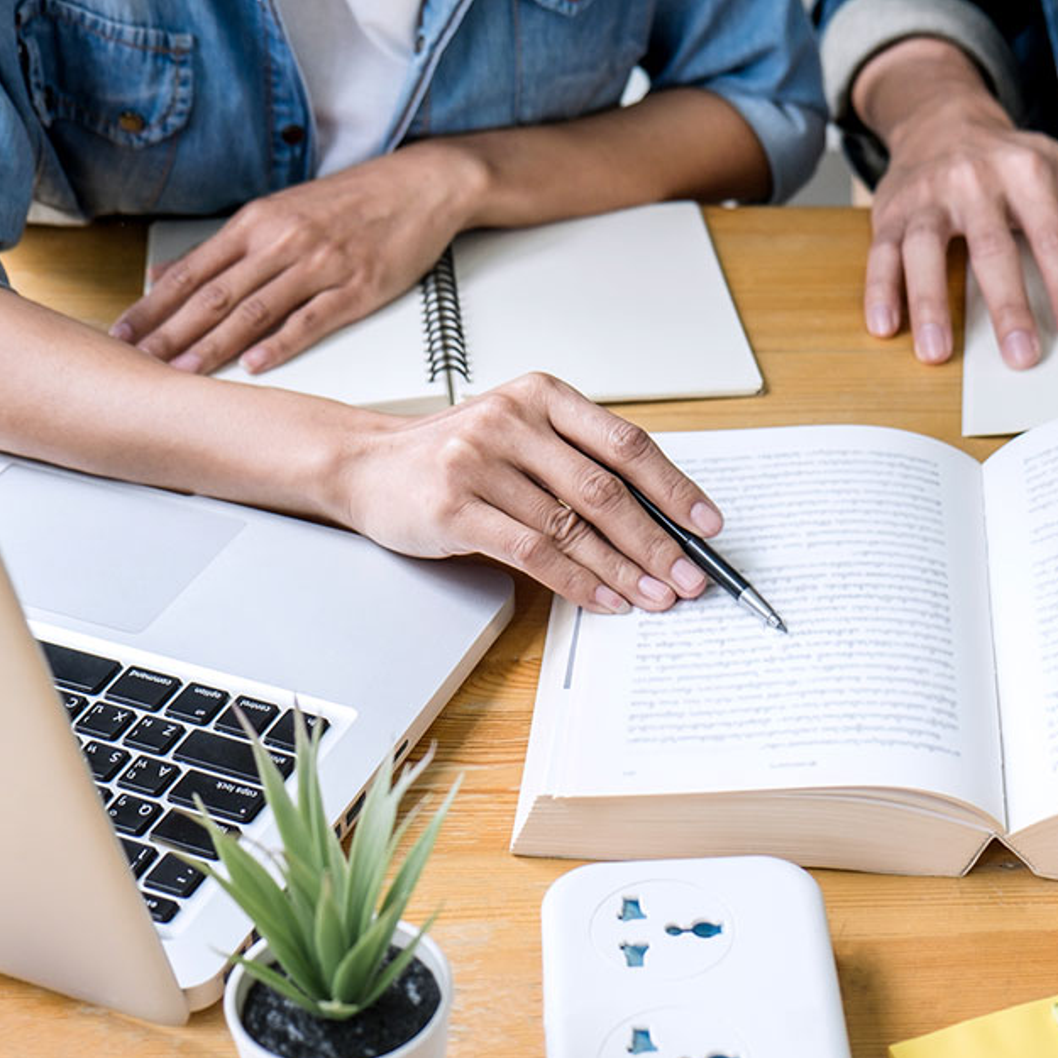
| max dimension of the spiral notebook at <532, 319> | 254 millimetres |
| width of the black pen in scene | 9 millimetres |
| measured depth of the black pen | 870 millimetres |
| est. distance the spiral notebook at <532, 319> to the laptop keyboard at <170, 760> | 324 millimetres |
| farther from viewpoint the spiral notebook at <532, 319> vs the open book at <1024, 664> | the spiral notebook |
